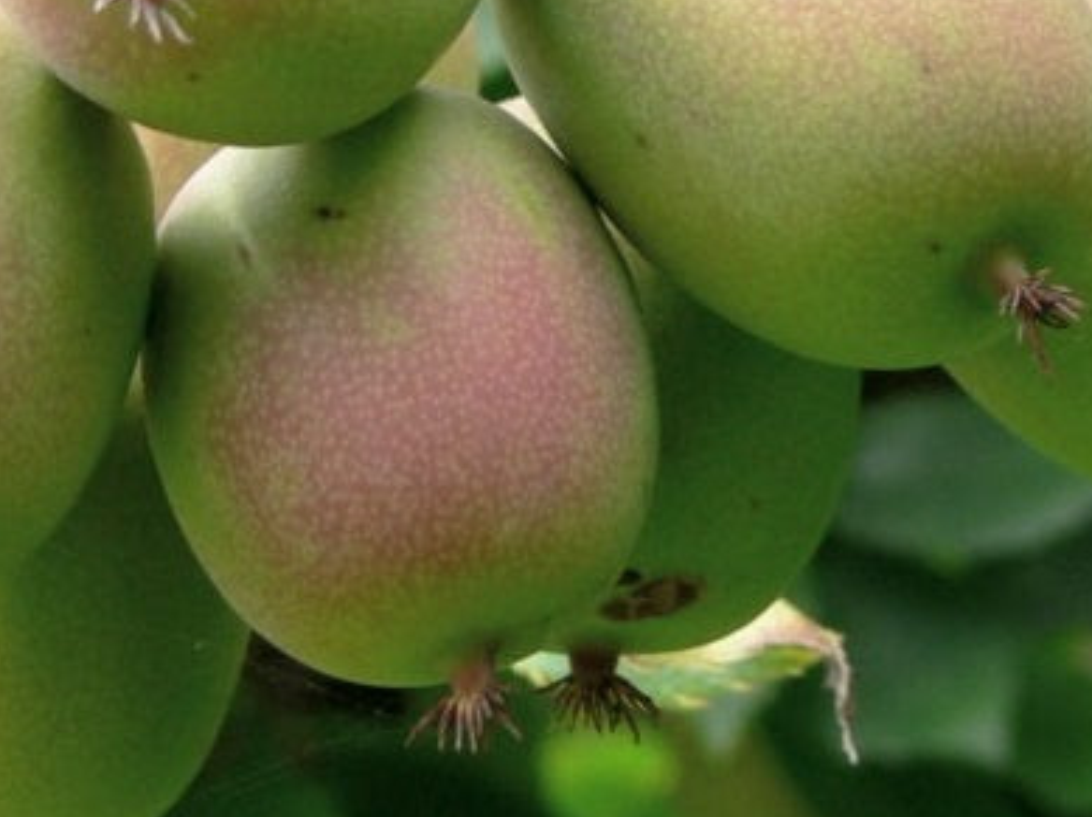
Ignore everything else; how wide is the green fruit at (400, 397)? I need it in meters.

0.022

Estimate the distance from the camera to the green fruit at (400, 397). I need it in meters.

0.202

